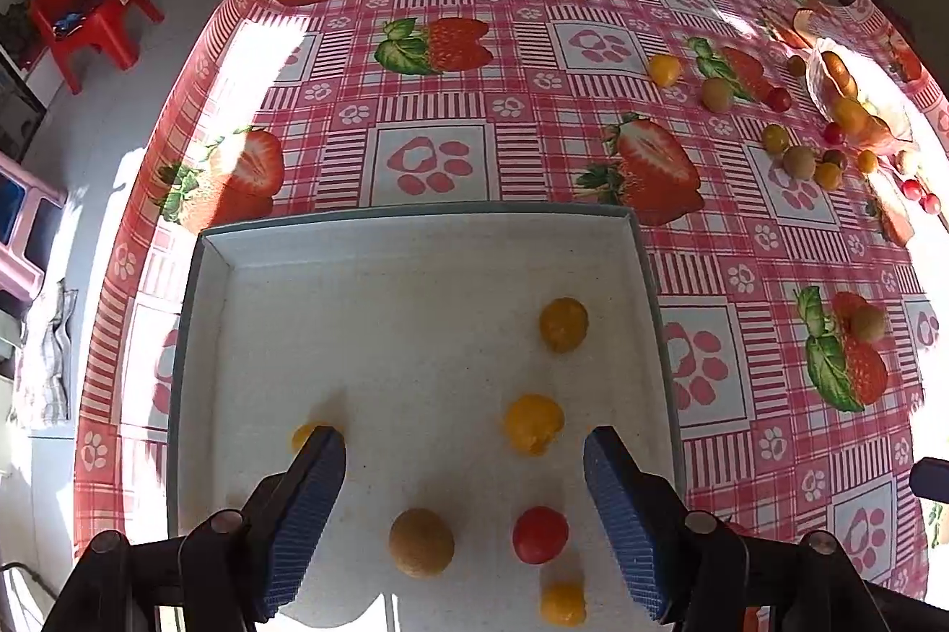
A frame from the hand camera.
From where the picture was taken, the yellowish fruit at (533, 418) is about 17.0cm away.
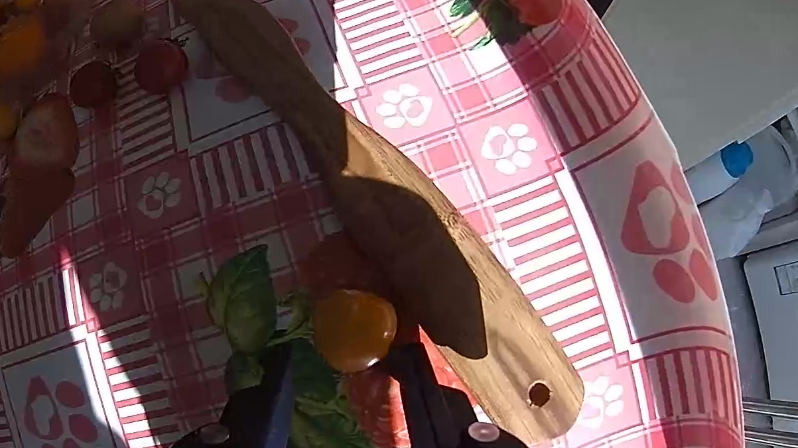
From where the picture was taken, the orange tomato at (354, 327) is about 11.4cm away.
